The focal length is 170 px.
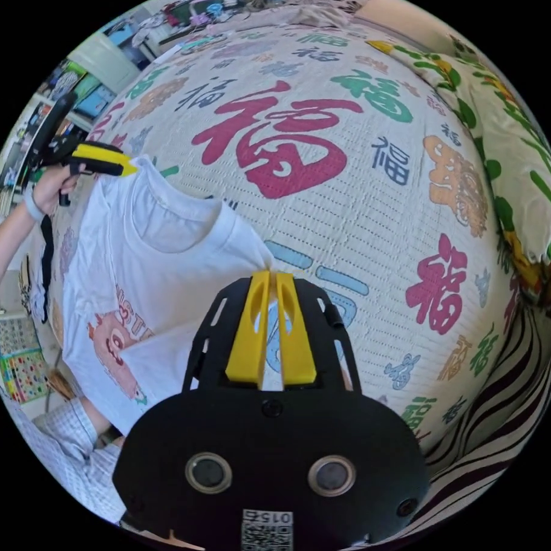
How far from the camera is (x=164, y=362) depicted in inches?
7.29

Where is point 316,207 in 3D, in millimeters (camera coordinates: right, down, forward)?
(41, -69, 164)

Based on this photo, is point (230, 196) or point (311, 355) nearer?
point (311, 355)

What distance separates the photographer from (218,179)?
6.78 inches

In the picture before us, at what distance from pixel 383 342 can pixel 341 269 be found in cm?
10.1

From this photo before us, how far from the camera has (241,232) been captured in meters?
0.164

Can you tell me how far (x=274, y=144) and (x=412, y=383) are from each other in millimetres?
359

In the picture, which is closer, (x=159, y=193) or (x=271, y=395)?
(x=271, y=395)

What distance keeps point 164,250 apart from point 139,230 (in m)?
0.060

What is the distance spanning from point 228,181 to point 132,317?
22.6 cm

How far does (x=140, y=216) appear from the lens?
0.604ft

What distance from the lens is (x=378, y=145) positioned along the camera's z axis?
0.156 metres

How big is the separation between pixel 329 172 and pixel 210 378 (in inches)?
8.02

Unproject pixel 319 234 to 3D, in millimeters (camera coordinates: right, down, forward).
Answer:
(44, -41, 165)

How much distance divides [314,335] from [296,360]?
0.049ft

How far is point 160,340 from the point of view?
0.603 ft

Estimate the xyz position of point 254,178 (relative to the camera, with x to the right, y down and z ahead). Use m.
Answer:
(-0.023, -0.106, 0.168)

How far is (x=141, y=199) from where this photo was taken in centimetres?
18.5

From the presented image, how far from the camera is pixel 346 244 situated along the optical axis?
0.163m

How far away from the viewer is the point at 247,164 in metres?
0.168
